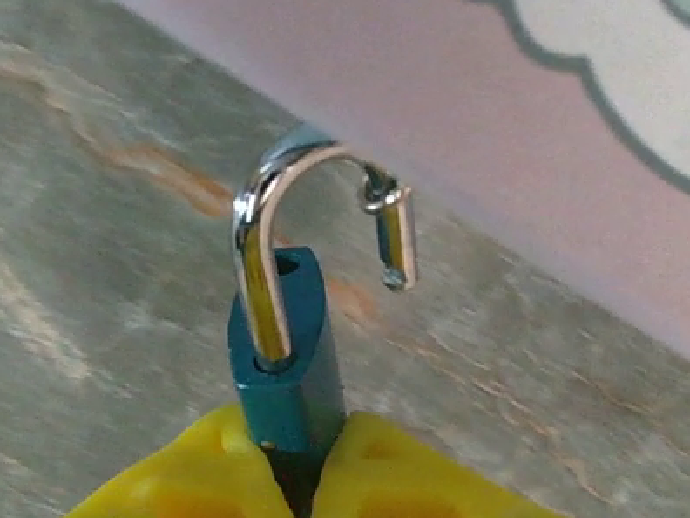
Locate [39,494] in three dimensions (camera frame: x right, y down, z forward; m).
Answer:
(-0.057, 0.044, 0.128)

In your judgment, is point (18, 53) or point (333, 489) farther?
point (18, 53)

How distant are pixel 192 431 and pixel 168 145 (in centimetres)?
4.8

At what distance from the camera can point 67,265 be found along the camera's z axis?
11.3cm

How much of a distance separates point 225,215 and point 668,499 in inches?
4.73

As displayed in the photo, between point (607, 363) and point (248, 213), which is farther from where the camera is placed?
point (607, 363)

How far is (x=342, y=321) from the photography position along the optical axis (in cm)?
12.8

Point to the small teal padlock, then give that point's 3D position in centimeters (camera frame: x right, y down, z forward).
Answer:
(291, 358), at (-0.6, 1.0, 7.4)

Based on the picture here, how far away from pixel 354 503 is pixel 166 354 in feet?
0.205

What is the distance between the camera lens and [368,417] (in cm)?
8.8

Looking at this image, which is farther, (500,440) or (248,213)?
(500,440)

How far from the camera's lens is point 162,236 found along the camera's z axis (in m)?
0.114

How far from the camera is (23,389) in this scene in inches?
4.71

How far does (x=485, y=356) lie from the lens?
13.7cm

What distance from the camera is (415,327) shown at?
13.1 centimetres

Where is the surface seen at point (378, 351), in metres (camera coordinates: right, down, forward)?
(0.006, 0.017, 0.131)

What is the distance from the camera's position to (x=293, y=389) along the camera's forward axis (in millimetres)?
73

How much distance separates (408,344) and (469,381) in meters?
0.016
